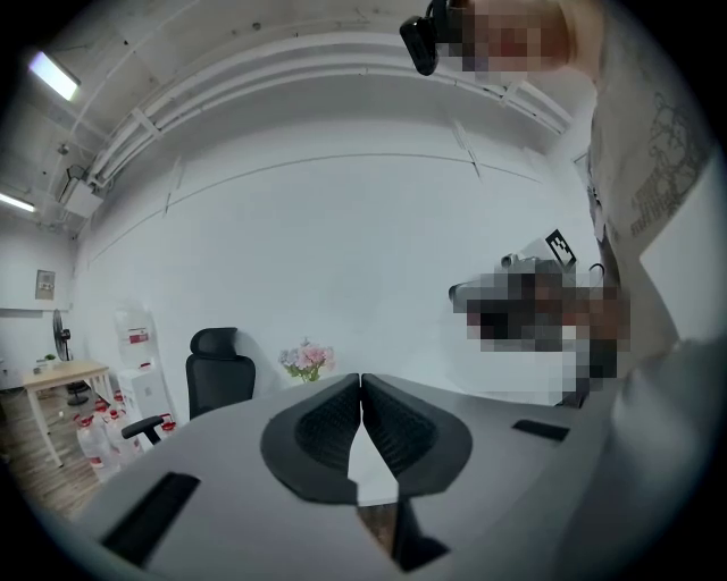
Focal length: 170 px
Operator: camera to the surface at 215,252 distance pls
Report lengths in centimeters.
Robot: ~87.4 cm
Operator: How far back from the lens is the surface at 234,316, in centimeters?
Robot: ~85.5 cm
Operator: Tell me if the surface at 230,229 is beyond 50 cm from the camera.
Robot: Yes
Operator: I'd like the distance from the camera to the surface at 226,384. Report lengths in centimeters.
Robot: ~68.7 cm
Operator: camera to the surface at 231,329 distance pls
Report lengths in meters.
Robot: ~0.794 m
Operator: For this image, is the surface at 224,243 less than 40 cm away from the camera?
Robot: No
